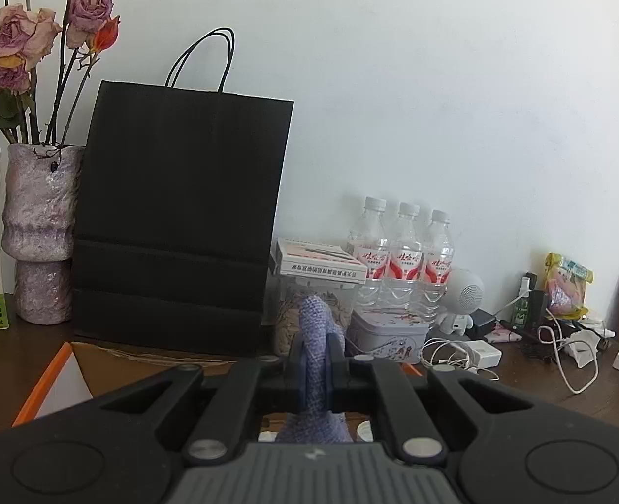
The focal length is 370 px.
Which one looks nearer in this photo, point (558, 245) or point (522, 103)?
point (522, 103)

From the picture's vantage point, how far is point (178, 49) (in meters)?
0.464

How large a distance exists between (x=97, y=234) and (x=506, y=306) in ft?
2.345

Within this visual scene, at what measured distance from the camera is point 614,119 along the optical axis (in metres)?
0.708

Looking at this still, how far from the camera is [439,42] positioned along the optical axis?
1.819 feet

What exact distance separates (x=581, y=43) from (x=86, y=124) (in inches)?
43.16

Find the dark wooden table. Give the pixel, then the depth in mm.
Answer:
(565, 395), 435 mm

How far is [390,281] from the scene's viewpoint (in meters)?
0.570

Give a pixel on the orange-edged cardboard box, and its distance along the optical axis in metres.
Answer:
(48,380), 0.208 metres

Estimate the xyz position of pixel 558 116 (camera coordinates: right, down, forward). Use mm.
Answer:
(562, -306, 651)

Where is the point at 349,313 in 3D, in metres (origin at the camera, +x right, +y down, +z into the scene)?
(0.054, 0.083, 0.490)

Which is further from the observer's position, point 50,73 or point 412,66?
point 412,66

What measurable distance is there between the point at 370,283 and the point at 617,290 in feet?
2.983

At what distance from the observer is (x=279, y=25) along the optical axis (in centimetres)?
49.1

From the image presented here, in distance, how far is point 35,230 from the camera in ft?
1.199

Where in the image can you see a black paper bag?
(180, 218)

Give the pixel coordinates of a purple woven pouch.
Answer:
[316, 341]

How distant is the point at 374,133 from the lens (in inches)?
22.19

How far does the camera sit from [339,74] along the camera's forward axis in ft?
1.739

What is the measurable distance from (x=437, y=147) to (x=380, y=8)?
0.264 meters

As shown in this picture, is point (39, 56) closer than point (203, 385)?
No
